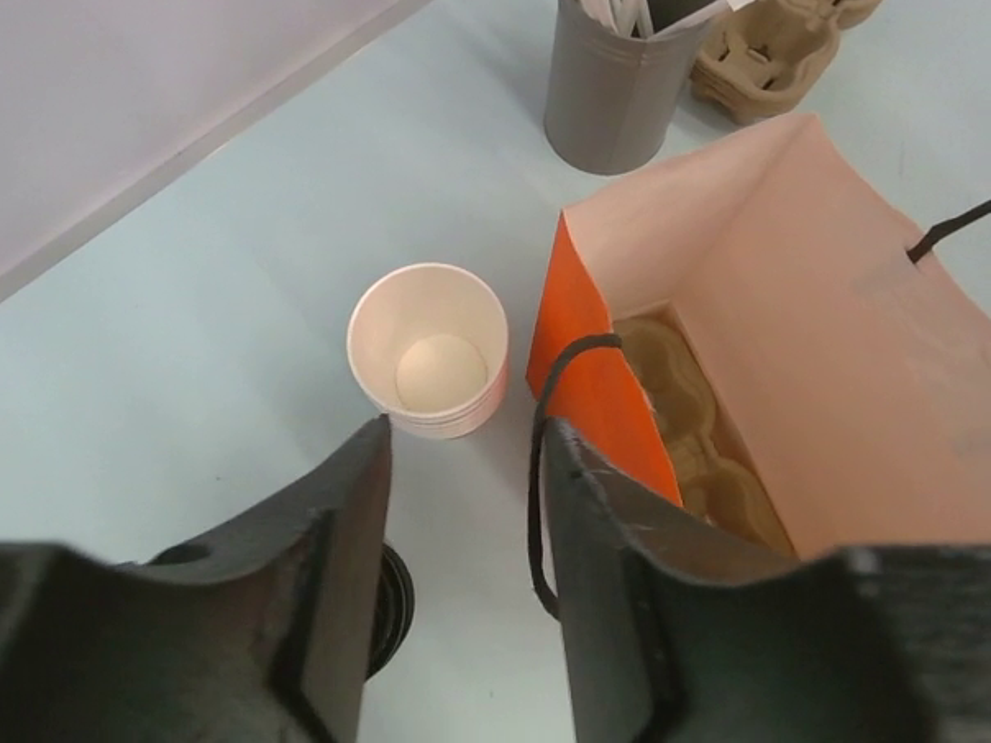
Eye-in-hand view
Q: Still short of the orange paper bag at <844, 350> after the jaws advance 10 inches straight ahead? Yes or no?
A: no
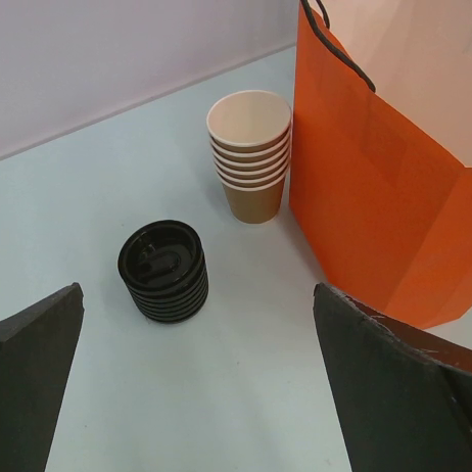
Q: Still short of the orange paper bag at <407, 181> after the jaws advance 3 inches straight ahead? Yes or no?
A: yes
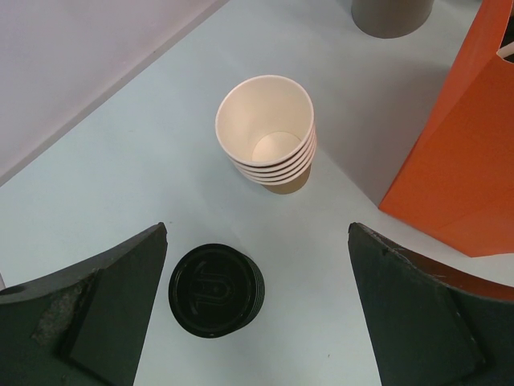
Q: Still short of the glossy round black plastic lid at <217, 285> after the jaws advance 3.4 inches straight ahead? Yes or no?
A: no
